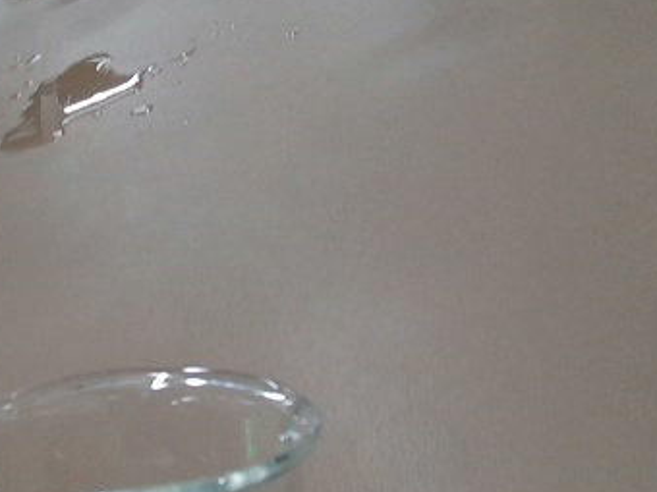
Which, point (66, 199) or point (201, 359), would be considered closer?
point (201, 359)

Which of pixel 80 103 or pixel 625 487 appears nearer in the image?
pixel 625 487

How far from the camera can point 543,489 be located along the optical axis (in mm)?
206

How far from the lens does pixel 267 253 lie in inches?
12.90

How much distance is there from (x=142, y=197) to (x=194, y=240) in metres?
0.07

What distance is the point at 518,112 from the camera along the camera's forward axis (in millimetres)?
364

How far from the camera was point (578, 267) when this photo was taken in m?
0.27

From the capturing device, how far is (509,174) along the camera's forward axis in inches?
12.83

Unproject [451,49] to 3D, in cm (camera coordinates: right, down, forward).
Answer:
(6.8, -11.2, 44.1)

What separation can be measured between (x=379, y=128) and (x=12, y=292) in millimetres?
205

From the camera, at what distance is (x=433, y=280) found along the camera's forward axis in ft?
0.93

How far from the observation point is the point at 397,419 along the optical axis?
0.773 feet

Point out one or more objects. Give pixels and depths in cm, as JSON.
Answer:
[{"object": "cup", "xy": [132, 444], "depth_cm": 24.9}]

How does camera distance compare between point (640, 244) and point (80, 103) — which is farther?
point (80, 103)

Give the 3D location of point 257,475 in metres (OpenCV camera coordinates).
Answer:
(-0.022, 0.070, 0.226)

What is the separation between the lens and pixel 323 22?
54.0 centimetres

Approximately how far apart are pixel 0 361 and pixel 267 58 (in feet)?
0.95

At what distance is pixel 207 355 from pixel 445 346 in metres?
0.09
